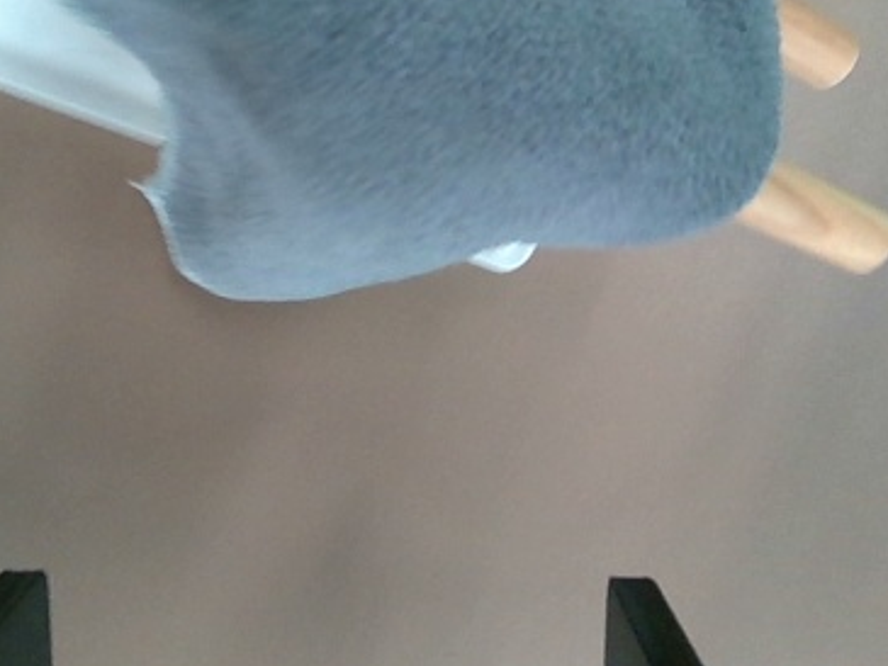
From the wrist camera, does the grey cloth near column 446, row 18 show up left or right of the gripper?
For the grey cloth near column 446, row 18, it's right.

